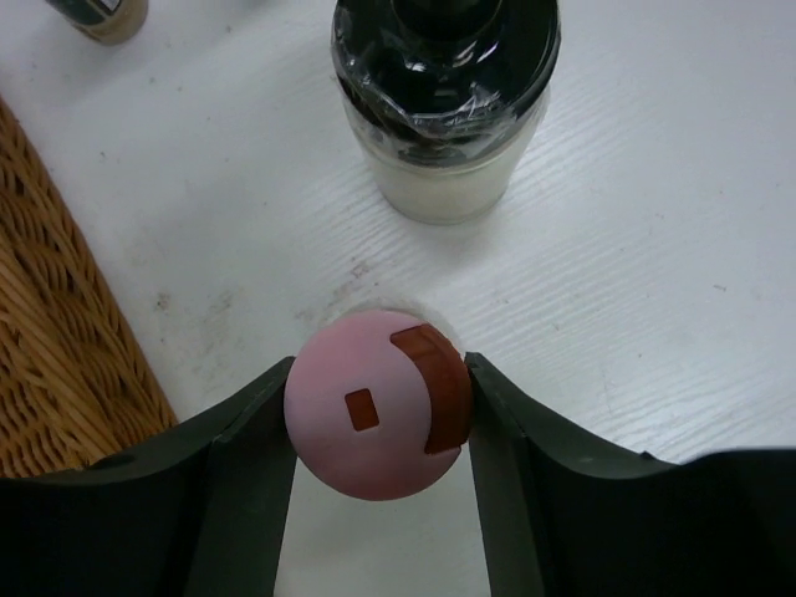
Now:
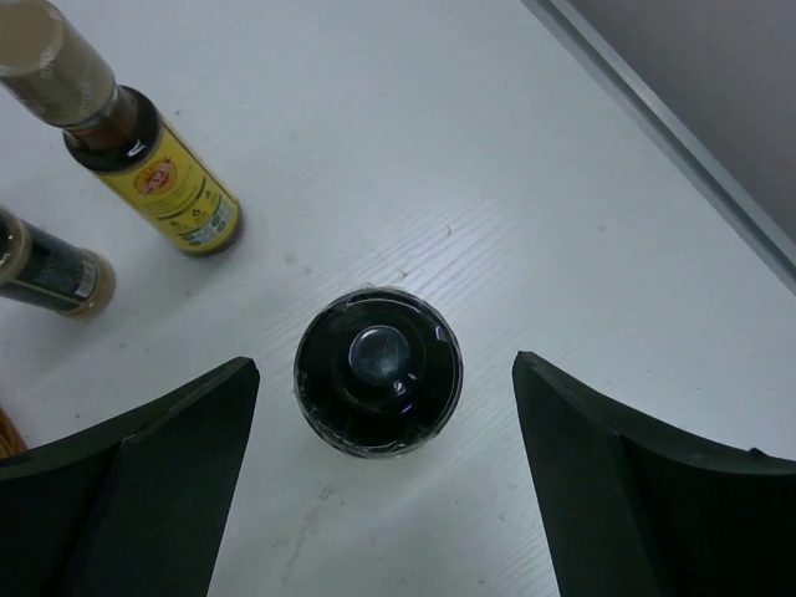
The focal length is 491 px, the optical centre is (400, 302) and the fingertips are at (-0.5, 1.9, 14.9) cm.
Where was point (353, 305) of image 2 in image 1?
out of view
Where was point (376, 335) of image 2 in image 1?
out of view
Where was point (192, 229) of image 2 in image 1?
out of view
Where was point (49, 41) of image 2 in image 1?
out of view
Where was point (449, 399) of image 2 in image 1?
[533, 77]
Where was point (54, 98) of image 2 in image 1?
out of view
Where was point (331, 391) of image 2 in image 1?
[378, 35]
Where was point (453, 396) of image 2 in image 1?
[537, 75]
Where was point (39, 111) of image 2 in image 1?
out of view
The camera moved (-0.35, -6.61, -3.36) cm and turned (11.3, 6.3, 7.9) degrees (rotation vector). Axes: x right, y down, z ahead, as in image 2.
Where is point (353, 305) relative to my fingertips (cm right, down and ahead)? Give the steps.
Match in image 1: out of view, so can't triangulate
Depth by eye ≈ 16.5 cm
Right of the camera = (x - centre x) · depth / focal length = (353 - 400) · 16.5 / 491 = -1.6 cm
Down from the camera = (y - centre y) · depth / focal length = (305 - 302) · 16.5 / 491 = 0.1 cm
From the fingertips = (right, down, depth) - fingertips = (-1.6, 0.1, 16.5) - (-0.5, 1.9, 14.9) = (-1.1, -1.8, 1.6) cm
Between the fingers? no
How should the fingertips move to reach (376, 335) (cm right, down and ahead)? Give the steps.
Match in image 1: out of view, so can't triangulate
Depth by eye ≈ 15.6 cm
Right of the camera = (x - centre x) · depth / focal length = (376 - 400) · 15.6 / 491 = -0.8 cm
Down from the camera = (y - centre y) · depth / focal length = (335 - 302) · 15.6 / 491 = 1.0 cm
From the fingertips = (right, down, depth) - fingertips = (-0.8, 1.0, 15.6) - (-0.5, 1.9, 14.9) = (-0.3, -0.9, 0.7) cm
Between the fingers? maybe
